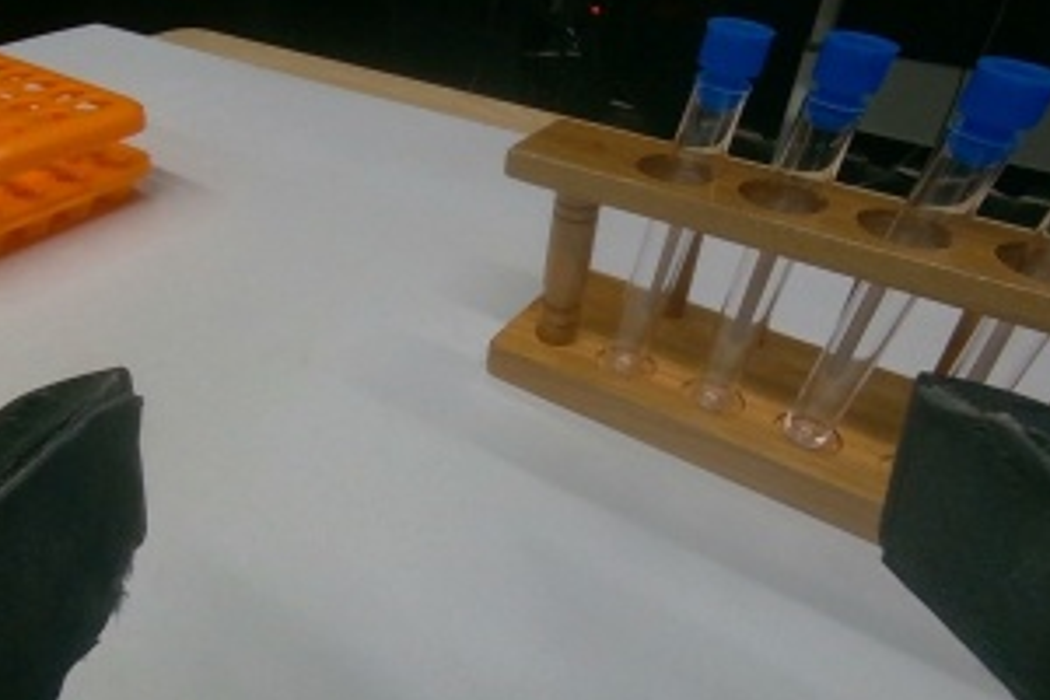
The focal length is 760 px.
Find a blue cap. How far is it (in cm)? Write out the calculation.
Position in the image: (1013, 85)
Edge pixels: (965, 95), (1031, 127)
Apparent size = sqrt((1031 - 965)**2 + (127 - 95)**2) = 73 px
Real size ~ 1.5 cm
Distance = focal length * real size / apparent size = 760 * 1.5 / 73 = 15.6 cm
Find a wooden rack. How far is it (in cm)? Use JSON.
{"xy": [596, 162], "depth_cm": 21.5}
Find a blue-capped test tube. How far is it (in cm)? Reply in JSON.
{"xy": [736, 43], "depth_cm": 18.4}
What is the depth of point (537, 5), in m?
1.753
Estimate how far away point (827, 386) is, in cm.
21.6
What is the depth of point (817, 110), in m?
0.185
